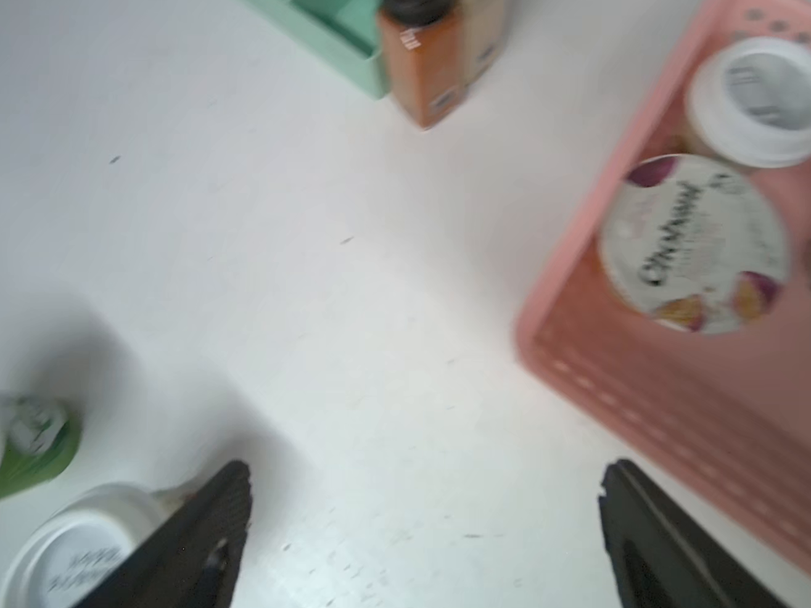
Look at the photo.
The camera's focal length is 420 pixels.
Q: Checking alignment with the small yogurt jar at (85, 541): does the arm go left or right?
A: Compared with the jaws, the small yogurt jar at (85, 541) is off to the left.
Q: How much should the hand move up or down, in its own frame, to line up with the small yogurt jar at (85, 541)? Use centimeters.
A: The TCP, moving up or down in the tool frame to center on the small yogurt jar at (85, 541), needs to go 10.5 centimeters down.
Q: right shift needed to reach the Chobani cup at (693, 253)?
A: yep
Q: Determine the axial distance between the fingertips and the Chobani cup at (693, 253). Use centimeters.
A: To be level with the Chobani cup at (693, 253), the gripper must still advance 13.6 centimeters.
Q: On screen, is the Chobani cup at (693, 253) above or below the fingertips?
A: The Chobani cup at (693, 253) appears above the fingertips in the 2D image.
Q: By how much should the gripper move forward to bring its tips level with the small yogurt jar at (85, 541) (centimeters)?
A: Measured along the approach axis, the fingertips are short of the small yogurt jar at (85, 541) by 4.6 centimeters.
